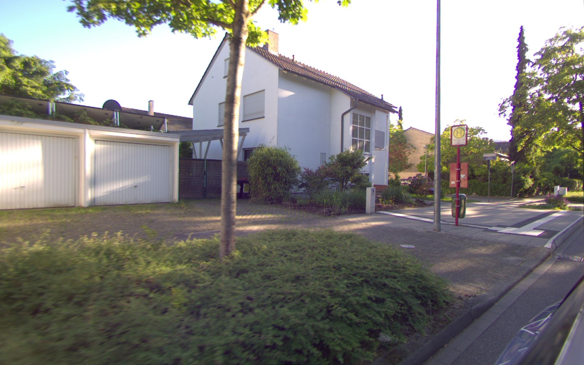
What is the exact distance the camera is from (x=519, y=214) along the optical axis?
474 inches

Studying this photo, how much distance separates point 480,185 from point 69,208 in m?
30.9

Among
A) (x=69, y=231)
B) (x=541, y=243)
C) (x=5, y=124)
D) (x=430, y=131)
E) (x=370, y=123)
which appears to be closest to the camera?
(x=69, y=231)

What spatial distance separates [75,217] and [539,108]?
3910cm

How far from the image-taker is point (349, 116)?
1673cm

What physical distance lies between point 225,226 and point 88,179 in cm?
537

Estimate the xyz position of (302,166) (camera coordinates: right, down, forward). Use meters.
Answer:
(0.79, -0.64, 16.14)

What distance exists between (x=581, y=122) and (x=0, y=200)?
39611 millimetres

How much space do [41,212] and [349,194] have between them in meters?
9.77

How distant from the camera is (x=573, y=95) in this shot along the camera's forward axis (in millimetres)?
30923

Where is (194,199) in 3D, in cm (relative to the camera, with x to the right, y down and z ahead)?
(-387, 81, 1245)

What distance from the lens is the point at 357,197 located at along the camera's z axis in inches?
471

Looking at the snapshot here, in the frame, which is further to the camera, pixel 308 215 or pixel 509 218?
pixel 509 218

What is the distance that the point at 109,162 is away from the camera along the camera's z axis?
10132 millimetres

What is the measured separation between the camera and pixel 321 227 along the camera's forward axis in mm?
8033

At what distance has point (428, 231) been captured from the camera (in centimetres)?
819

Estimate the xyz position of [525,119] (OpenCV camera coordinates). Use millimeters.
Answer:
(22060, -5333, 28022)

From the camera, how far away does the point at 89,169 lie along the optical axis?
9.71m

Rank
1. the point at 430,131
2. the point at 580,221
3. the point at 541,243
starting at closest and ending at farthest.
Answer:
1. the point at 541,243
2. the point at 580,221
3. the point at 430,131

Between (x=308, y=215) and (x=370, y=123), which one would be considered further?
(x=370, y=123)

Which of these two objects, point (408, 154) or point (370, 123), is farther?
point (408, 154)

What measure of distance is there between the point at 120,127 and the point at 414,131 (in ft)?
111

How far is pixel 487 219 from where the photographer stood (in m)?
10.5
